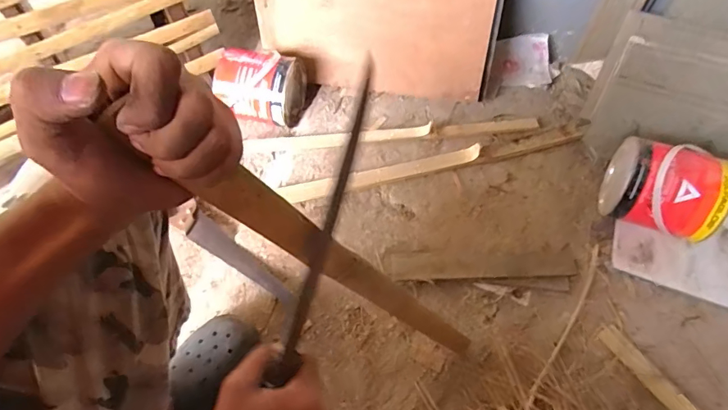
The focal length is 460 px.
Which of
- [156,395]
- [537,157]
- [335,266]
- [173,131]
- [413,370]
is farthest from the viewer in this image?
[537,157]

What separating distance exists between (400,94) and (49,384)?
2.883 ft

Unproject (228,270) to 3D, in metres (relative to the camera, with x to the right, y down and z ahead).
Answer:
(-0.254, 0.122, 0.857)

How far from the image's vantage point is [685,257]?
841 millimetres

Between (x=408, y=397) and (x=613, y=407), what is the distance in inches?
12.15

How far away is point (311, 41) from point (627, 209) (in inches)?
29.01

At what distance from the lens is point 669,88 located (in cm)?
91.1

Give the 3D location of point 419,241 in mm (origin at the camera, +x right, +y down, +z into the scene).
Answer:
(105, 69, 867)

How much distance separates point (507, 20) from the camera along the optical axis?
107.4cm

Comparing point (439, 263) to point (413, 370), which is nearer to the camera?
point (413, 370)

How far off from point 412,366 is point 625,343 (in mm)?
360

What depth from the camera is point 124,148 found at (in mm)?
237

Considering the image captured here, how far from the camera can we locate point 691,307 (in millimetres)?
799

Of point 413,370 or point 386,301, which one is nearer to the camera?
point 386,301

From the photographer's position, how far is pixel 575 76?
1.06 m

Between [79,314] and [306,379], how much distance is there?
198 mm

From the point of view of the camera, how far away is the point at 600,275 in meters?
0.83

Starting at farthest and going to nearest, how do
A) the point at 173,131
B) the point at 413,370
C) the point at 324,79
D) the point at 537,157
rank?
the point at 324,79 → the point at 537,157 → the point at 413,370 → the point at 173,131

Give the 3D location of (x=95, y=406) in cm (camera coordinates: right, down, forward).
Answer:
(-22.8, 17.1, 38.9)

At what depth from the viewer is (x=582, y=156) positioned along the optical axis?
0.97m

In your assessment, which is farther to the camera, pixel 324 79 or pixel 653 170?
pixel 324 79

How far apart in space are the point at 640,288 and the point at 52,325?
87.2cm

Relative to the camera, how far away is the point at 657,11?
35.09 inches
